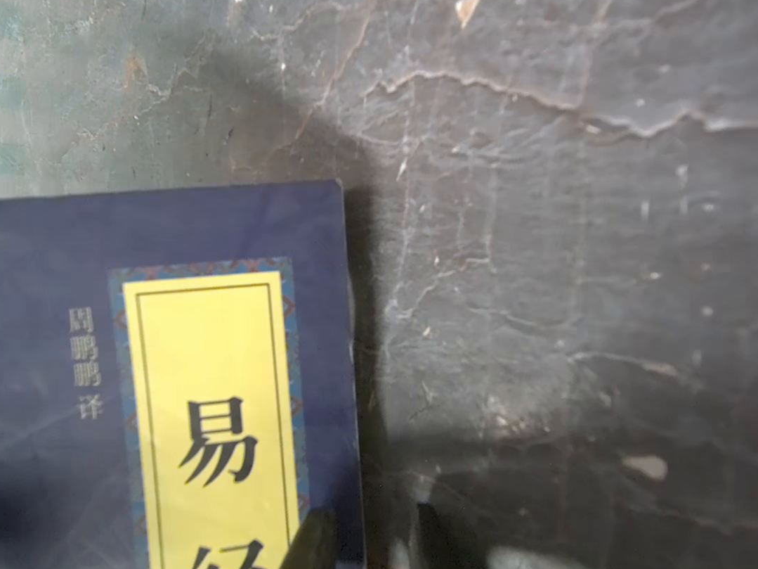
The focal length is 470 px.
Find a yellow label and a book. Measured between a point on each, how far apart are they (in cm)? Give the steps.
Yellow label: at (205, 325), depth: about 10.1 cm
Book: at (36, 425), depth: about 9.8 cm
Difference across the image: about 3.9 cm
Depth difference = 10.1 - 9.8 = 0.3 cm
Distance = sqrt(difference across the image^2 + depth difference^2) = sqrt(3.9^2 + 0.3^2) = 3.9 cm
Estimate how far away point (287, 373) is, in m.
0.10
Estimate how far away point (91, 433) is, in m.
0.10
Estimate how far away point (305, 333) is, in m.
0.10
